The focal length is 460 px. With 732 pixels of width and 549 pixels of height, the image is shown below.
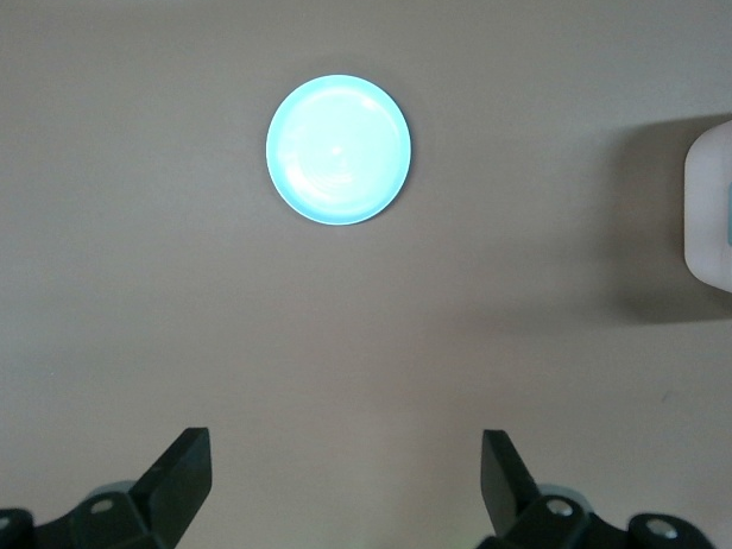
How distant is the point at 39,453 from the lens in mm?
712

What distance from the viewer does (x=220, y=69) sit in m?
0.603

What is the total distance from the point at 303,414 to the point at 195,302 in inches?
8.72

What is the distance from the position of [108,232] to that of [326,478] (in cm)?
47.0

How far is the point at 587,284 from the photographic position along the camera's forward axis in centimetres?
59.9

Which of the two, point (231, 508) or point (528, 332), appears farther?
point (231, 508)

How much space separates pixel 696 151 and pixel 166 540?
638 millimetres

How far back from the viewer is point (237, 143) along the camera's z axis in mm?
615

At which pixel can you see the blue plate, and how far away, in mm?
[338, 149], 597 mm

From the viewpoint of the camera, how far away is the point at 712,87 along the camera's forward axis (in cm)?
55.1

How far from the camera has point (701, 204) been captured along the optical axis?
0.517 meters

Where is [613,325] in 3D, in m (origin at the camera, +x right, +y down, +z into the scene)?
(0.330, 0.067, 0.603)

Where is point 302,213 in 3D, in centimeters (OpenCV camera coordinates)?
(-8.2, -7.9, 60.3)

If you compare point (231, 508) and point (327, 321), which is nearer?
point (327, 321)

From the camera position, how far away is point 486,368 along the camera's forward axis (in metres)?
0.628

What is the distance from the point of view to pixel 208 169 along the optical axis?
623 mm

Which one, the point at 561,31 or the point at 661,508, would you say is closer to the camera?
the point at 561,31

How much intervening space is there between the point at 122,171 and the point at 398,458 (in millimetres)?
556
